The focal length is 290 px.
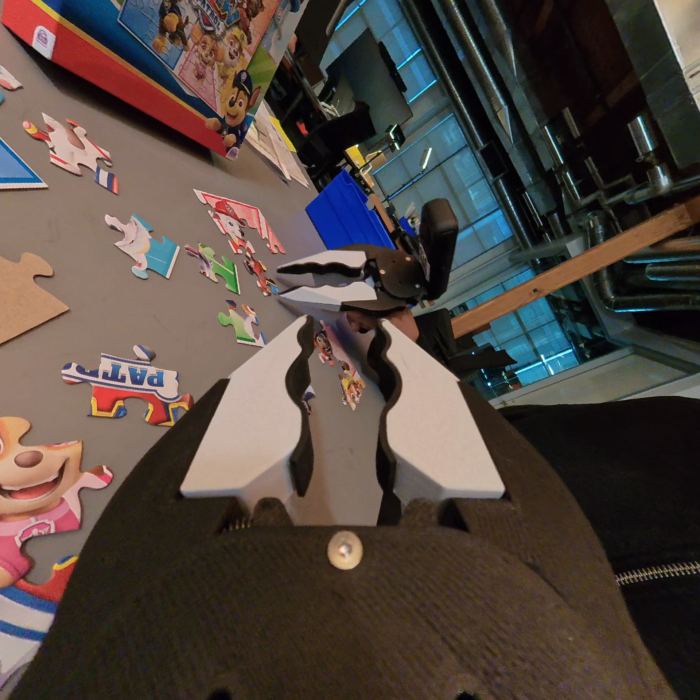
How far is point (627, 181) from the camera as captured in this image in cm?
312.5

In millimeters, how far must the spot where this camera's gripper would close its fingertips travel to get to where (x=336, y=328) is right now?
273

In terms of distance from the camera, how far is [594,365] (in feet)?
11.521

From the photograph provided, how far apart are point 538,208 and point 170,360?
5.887 m

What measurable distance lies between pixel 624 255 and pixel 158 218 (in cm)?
336.8

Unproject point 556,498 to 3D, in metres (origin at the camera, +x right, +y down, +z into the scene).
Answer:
(0.044, 0.032, 0.062)

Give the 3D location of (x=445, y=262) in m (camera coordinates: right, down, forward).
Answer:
(0.097, -0.088, 0.297)

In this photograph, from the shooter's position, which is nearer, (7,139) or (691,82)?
(7,139)

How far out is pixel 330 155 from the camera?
246.9 cm

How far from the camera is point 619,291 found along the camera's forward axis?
11.355ft

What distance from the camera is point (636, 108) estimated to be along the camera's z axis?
108.11 inches

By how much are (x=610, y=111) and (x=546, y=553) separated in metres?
4.680

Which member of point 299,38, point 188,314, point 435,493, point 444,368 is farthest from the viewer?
point 299,38

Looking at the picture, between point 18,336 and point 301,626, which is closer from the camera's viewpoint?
point 301,626

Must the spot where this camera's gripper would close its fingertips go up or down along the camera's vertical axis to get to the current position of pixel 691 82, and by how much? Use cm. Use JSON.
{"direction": "up", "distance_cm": 156.3}

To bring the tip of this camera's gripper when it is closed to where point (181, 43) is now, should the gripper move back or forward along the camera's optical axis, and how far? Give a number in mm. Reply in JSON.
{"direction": "forward", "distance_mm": 71}

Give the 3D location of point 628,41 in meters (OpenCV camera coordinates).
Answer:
(1.832, -2.029, 1.933)

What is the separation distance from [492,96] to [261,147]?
5598 millimetres

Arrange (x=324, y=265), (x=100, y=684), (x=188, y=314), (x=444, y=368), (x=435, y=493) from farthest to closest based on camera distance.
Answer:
(x=324, y=265) > (x=188, y=314) > (x=444, y=368) > (x=435, y=493) > (x=100, y=684)

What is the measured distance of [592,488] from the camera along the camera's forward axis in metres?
0.252

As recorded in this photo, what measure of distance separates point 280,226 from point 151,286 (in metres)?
0.278

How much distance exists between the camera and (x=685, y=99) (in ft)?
5.868

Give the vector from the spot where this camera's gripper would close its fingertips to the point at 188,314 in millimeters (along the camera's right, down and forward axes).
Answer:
(-108, -10, 44)

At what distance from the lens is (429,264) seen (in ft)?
0.989

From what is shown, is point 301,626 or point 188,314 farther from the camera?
point 188,314

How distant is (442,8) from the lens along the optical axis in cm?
429.9
